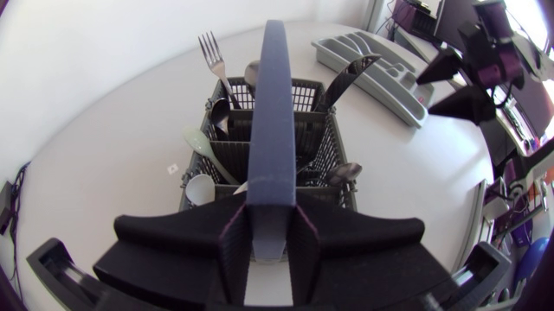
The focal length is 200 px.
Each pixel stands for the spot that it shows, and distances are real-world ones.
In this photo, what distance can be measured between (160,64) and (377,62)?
2.279 ft

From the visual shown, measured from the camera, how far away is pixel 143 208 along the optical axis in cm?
25.6

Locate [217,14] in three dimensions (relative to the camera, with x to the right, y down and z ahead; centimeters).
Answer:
(-16.7, -41.4, 52.9)

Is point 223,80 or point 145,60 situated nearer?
point 223,80

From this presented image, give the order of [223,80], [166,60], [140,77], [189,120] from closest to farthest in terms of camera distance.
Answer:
[223,80]
[189,120]
[140,77]
[166,60]

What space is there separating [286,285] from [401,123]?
412 mm

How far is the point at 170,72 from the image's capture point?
1.551ft

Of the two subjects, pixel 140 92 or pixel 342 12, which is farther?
pixel 342 12

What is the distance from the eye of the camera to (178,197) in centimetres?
27.4

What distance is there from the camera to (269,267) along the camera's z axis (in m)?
0.22

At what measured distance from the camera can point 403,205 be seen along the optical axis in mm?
272

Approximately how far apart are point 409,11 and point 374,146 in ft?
3.88

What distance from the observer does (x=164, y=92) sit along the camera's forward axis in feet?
1.38

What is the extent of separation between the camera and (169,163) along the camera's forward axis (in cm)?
30.9

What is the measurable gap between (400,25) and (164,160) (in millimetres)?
1497

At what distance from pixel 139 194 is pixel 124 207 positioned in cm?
4.0

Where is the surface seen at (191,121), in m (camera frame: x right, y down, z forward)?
(-0.153, -0.039, 0.368)

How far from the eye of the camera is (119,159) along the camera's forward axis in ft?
1.00

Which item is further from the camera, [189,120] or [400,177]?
[189,120]

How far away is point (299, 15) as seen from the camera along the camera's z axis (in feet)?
2.46

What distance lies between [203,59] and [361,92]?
1.445 feet

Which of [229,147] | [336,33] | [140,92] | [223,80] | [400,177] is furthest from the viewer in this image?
[336,33]

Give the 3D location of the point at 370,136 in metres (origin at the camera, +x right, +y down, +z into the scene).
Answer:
(0.205, -0.010, 0.361)
